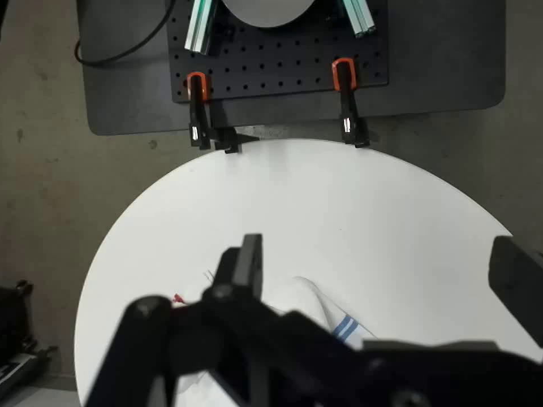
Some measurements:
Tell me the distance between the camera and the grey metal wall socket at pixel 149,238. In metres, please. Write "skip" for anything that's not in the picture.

skip

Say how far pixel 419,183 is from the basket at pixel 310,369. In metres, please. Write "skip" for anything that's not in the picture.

skip

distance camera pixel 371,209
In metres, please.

0.642

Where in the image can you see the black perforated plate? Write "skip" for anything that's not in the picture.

268,56

